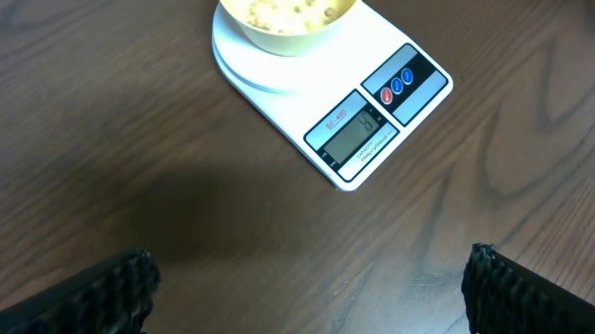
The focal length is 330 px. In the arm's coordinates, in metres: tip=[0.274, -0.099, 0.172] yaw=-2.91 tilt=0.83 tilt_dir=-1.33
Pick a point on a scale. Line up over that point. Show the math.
Scale: at (346, 96)
Going straight down, the gripper lands at: (312, 276)
Offset right in the picture ≈ 0.028 m
Offset up in the picture ≈ 0.150 m
Picture right, in the arm's axes = (cos(yaw), sin(yaw)) = (cos(-2.91), sin(-2.91)) = (-0.973, -0.230)
Picture up, in the arm's axes = (-sin(yaw), cos(yaw)) = (0.230, -0.973)
Move = offset right × picture right + offset up × picture up = 0.028 × (-0.973, -0.230) + 0.150 × (0.230, -0.973) = (0.007, -0.152) m
Goal = tip + move = (0.274, -0.099) + (0.007, -0.152) = (0.281, -0.251) m
Length of the move = √(0.007² + (-0.152)²) = 0.152 m
Lined up to begin with (within 0.02 m)? 0.152 ≥ 0.02, so no
